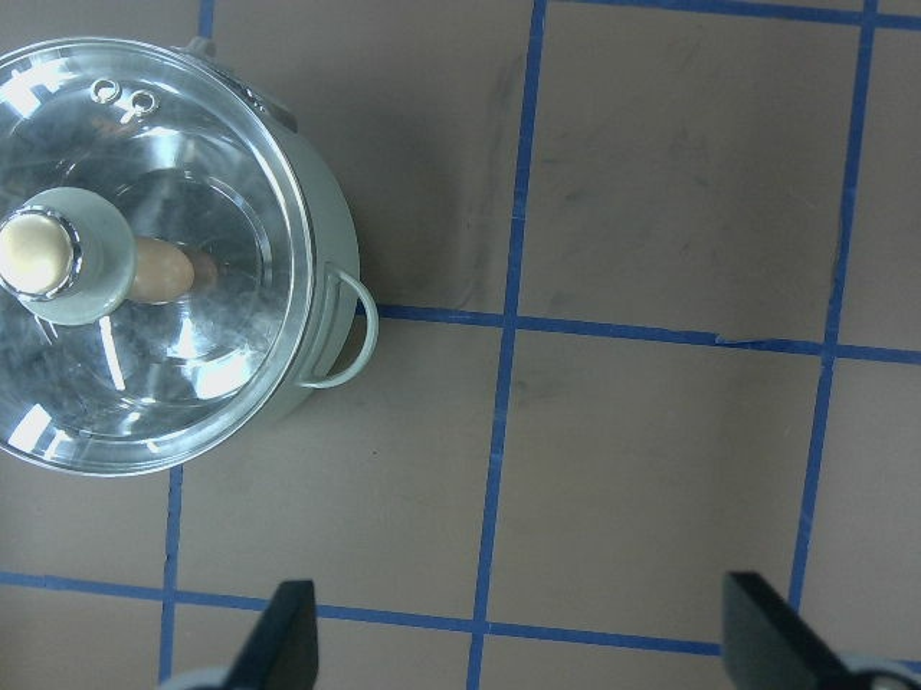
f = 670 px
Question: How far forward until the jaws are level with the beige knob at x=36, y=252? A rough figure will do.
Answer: 15 centimeters.

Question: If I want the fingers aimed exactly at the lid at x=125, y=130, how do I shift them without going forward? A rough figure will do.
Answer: Left by 22 centimeters, up by 17 centimeters.

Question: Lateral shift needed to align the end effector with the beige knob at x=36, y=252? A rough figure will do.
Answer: Left by 21 centimeters.

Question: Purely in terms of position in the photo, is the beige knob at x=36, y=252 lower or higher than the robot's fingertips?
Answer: Higher.

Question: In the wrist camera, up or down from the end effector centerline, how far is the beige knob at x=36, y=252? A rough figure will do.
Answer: Up by 9 centimeters.

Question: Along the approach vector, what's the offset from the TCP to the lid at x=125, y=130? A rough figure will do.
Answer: 27 centimeters.

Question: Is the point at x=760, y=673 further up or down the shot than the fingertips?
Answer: Down.

